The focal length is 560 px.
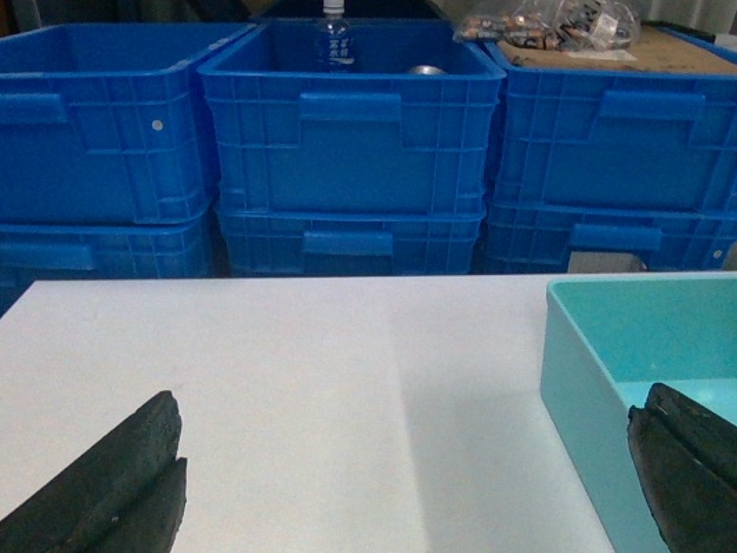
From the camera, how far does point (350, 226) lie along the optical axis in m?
0.639

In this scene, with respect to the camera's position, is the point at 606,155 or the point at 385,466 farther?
the point at 606,155

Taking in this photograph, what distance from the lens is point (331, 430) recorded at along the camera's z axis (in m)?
0.426

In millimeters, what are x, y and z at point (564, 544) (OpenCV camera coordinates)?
(120, 164, 344)

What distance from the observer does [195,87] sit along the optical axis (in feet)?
1.883

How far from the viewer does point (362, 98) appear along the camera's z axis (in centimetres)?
55.3

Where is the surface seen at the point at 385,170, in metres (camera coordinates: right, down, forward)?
(0.018, -0.115, 0.610)

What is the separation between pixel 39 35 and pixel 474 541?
0.856m

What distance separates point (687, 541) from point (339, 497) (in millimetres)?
313

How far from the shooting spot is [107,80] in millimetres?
520

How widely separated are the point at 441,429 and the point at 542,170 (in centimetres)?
36.0

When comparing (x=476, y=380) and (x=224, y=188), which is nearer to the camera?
(x=476, y=380)

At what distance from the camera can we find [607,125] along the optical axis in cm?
61.7

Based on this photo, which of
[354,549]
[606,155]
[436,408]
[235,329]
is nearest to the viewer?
[354,549]

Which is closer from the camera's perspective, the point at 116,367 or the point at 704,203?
the point at 116,367

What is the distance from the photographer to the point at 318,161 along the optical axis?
0.604 metres

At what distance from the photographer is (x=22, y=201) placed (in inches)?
23.12

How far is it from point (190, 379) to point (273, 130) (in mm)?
271

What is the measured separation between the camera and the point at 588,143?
63.0 centimetres

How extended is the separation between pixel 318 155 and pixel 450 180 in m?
0.146

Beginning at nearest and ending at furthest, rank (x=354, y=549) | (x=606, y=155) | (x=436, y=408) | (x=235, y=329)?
(x=354, y=549) < (x=436, y=408) < (x=235, y=329) < (x=606, y=155)

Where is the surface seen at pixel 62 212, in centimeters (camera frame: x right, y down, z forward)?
(-32.5, -6.9, 59.2)

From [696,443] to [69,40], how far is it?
992 millimetres
